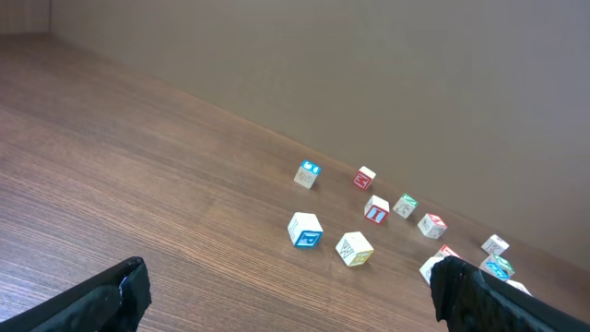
Query: My fingers vs the cube seen at (353, 247): how far apart, left to right?
Result: 0.070 m right, roughly.
Query: How deep is the cube seen at (353, 247) relative to the fingertips, in the gripper's pointing direction?
Result: Roughly 0.216 m.
